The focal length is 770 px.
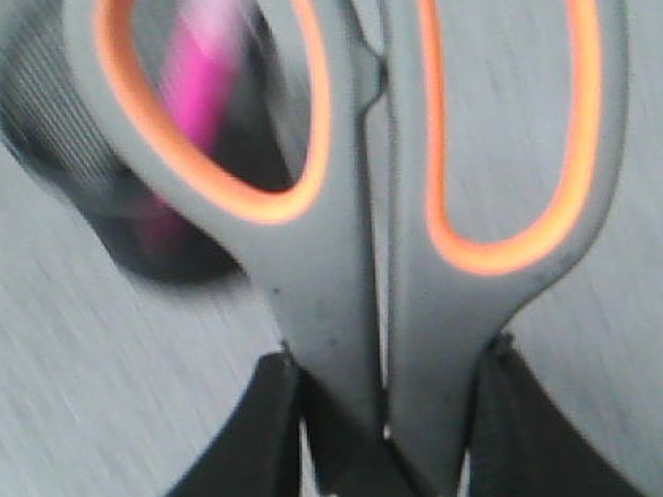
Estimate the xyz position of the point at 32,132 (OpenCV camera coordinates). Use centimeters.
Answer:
(-9.2, -3.6, 24.7)

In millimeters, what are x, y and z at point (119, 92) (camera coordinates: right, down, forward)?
(-32, -23, 118)

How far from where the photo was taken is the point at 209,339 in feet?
1.033

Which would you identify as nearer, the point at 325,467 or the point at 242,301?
the point at 325,467

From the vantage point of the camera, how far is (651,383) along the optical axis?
12.11 inches

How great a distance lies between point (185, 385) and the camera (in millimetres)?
309

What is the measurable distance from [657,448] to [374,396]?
0.719 ft

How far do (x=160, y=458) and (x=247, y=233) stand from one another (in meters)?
0.208

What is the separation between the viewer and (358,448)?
12.2 cm

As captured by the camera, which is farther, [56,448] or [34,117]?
[56,448]

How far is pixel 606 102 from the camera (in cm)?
12.5

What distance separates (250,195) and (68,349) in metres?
0.225

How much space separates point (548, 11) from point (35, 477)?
304 millimetres

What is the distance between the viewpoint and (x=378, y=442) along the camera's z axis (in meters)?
0.125

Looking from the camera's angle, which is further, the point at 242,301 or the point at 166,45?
the point at 242,301

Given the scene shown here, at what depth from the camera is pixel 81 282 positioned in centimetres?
32.5

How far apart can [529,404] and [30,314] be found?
26.8 centimetres

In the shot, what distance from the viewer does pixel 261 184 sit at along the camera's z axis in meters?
0.292

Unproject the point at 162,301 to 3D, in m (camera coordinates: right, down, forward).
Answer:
(-0.068, 0.021, 0.321)

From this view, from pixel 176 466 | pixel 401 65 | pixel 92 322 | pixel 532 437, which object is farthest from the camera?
pixel 92 322

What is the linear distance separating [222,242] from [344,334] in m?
0.023

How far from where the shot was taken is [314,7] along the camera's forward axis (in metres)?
0.108

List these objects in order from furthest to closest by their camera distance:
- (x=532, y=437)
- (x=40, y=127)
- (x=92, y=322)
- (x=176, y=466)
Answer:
(x=92, y=322)
(x=176, y=466)
(x=40, y=127)
(x=532, y=437)
